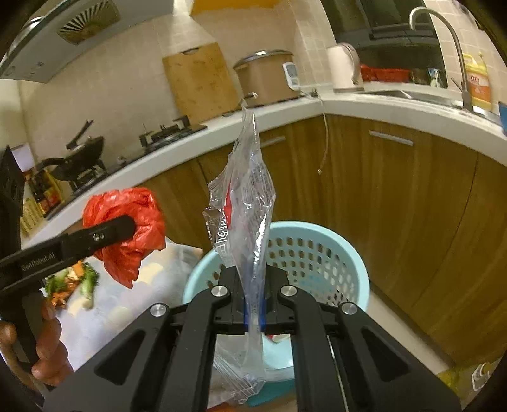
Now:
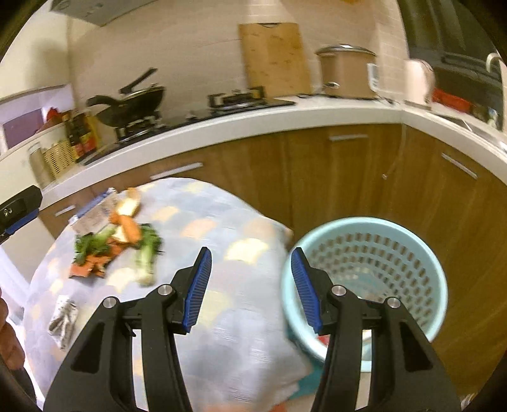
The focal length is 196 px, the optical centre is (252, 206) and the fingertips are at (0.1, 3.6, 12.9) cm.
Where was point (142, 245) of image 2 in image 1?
[83, 279]
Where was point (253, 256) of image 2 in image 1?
[151, 277]
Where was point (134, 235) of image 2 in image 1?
[79, 272]
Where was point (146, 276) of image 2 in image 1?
[86, 301]
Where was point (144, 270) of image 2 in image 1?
[84, 297]
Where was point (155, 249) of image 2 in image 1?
[93, 281]
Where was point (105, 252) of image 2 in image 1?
[64, 289]
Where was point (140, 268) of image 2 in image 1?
[82, 296]
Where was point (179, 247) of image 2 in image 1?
[110, 278]
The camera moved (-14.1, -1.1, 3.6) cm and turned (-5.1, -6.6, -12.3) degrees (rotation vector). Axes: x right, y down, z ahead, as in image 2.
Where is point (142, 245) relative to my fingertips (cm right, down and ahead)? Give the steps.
Same point in image 1: (83, 279)
Lens distortion: too large to triangulate
Depth by eye ≈ 24.5 cm
Right of the camera ≈ -15.8 cm
Down from the camera ≈ 5.6 cm
Offset = (right, down, depth) − fingertips = (-15.8, 5.6, 24.5) − (0.1, 3.6, 12.9) = (-15.9, 2.0, 11.6) cm
Between the fingers? no
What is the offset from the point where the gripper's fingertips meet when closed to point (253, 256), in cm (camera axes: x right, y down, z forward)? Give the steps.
Same point in image 1: (151, 277)
Lens distortion: too large to triangulate
Depth by eye ≈ 24.1 cm
Right of the camera ≈ 0.1 cm
Down from the camera ≈ 6.3 cm
Offset = (right, down, depth) − fingertips = (0.1, 6.3, 24.1) − (0.1, 3.6, 12.9) = (0.0, 2.7, 11.2) cm
Between the fingers? no
